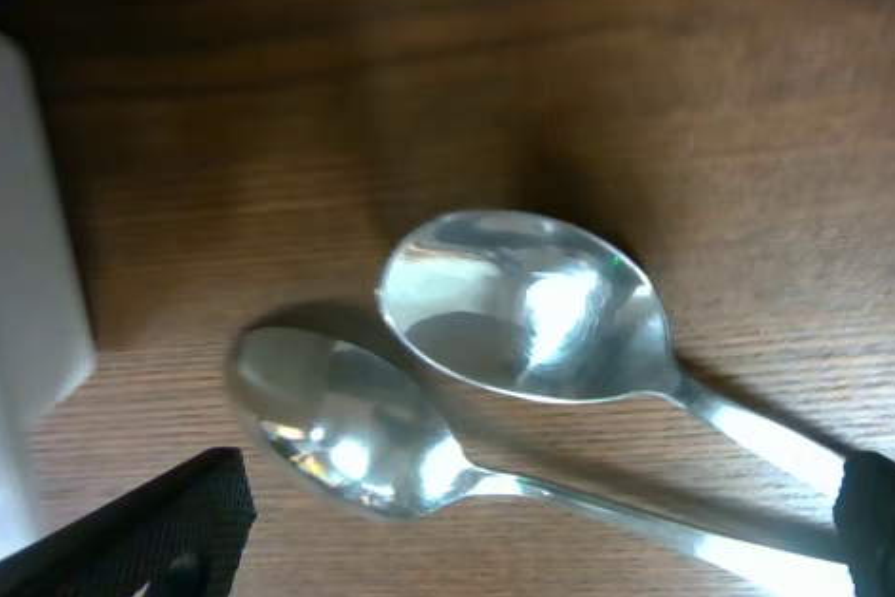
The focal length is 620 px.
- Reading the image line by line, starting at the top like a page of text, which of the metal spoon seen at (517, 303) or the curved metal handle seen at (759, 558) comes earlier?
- The metal spoon
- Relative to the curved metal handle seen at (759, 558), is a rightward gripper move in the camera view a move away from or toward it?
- Toward
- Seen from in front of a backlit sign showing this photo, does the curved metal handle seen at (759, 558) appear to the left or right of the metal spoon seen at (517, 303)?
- Right
